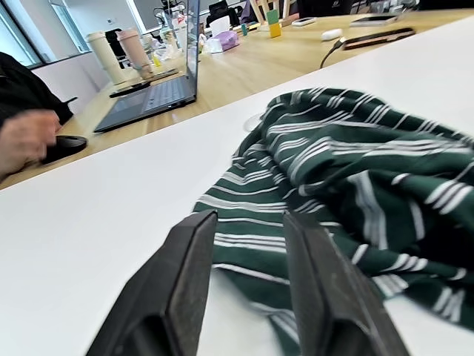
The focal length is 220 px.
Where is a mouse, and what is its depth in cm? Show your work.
Position in the image: (68, 144)
Edges: (47, 151), (84, 138)
Apparent size = sqrt((84 - 47)^2 + (151 - 138)^2) = 39 px
Real size ≈ 7.6 cm
Distance = focal length * real size / apparent size = 220 * 7.6 / 39 = 42.9 cm
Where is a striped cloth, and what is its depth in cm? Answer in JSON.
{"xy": [382, 174], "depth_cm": 12.4}
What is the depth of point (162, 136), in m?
0.36
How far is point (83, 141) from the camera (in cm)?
45.3
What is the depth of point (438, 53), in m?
0.32
